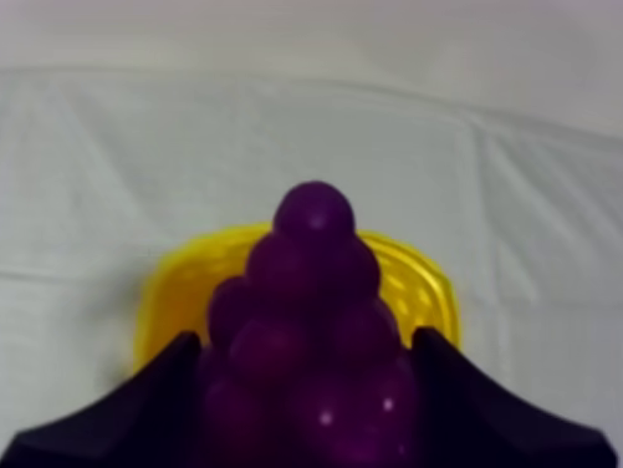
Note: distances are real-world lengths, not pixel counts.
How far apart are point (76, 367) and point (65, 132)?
19.1 centimetres

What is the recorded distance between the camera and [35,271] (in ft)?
1.056

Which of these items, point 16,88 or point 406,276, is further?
point 16,88

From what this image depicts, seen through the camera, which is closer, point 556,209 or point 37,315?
point 37,315

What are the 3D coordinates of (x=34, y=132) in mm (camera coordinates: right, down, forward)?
(-236, -86, 355)

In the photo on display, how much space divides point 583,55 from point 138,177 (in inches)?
16.40

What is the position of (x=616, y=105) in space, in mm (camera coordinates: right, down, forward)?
(338, -144, 447)

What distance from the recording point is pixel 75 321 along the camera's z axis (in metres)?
0.318

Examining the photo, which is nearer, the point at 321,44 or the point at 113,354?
the point at 113,354

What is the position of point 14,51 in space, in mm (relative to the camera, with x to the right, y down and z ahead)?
(-274, -167, 361)

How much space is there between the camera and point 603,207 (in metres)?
0.451

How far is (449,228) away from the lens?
40.2cm

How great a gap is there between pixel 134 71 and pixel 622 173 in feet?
1.736

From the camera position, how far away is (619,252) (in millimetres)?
438

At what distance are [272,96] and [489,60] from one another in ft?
0.664

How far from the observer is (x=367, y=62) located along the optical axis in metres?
0.414

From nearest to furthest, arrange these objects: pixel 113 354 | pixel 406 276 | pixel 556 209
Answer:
1. pixel 406 276
2. pixel 113 354
3. pixel 556 209

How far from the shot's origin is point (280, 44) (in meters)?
0.394

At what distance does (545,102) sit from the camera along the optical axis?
455 mm

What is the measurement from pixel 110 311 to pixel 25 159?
0.493 feet

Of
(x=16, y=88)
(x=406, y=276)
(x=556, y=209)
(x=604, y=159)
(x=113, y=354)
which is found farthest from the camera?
(x=604, y=159)

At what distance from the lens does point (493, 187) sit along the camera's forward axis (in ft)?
1.395

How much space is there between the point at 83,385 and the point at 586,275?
45.1cm
